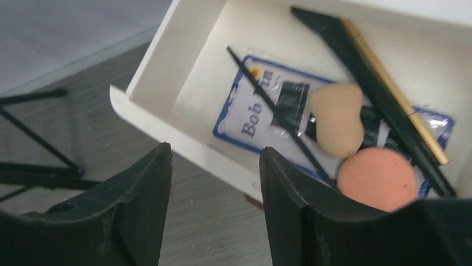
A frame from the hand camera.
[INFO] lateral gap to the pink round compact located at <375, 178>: Right by 11.4 centimeters.
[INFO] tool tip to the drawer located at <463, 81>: 20.4 centimeters.
